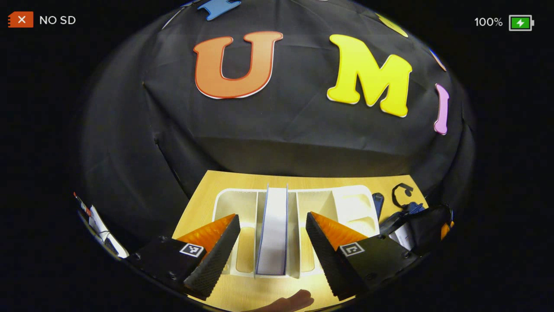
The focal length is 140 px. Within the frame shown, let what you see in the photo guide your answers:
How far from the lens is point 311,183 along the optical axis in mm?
511

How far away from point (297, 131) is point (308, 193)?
23.7 cm

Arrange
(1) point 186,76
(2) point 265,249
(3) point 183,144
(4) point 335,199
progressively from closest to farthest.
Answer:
(2) point 265,249 → (4) point 335,199 → (1) point 186,76 → (3) point 183,144

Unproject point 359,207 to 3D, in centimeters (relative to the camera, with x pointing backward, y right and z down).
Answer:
(-24.5, 18.4, 12.4)

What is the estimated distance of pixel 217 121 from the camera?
0.413m

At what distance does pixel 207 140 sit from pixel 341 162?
1.685ft

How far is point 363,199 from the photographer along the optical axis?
0.256 m

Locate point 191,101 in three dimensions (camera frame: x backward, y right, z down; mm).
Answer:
(-365, -292, -219)

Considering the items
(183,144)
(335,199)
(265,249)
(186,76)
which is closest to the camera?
(265,249)

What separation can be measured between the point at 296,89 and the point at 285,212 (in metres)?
0.363

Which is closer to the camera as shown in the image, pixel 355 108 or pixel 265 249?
pixel 265 249

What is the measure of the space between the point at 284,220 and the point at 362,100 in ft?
1.469

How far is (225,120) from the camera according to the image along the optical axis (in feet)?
1.349

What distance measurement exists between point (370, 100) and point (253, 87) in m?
0.379

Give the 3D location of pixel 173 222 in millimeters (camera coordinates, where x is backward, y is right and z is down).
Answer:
(-534, -591, 417)

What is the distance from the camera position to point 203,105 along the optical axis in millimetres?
377

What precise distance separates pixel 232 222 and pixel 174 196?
687mm

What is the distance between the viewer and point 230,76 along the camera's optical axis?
328 millimetres

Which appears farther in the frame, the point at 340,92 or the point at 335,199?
the point at 340,92

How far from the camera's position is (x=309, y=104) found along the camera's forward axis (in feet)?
1.233

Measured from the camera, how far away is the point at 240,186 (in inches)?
19.02

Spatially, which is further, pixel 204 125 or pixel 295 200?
pixel 204 125

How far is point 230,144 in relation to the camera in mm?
462
